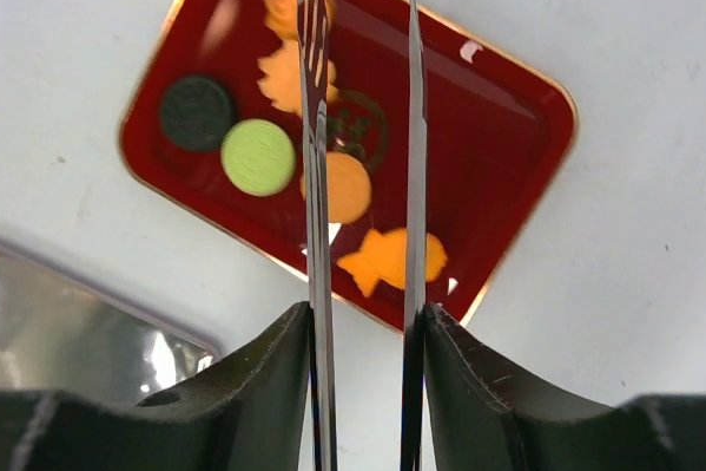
Which side of the orange fish would I tap, left or right as seen in the image, to move it farther from the green round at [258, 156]? Answer in JSON.
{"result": "left"}
Taking the top-left corner as the origin, which would have the maximum y pixel coordinate, the round dotted orange cookie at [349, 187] or the orange fish? Answer in JSON.
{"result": "the orange fish"}
Reading this image like a line of English text, which would you reach first, the orange fish or the green round? Answer in JSON.
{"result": "the green round"}
Compared with the round dotted orange cookie, does the orange fish have more room between it and the photo's top edge? Answer in JSON.
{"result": "yes"}
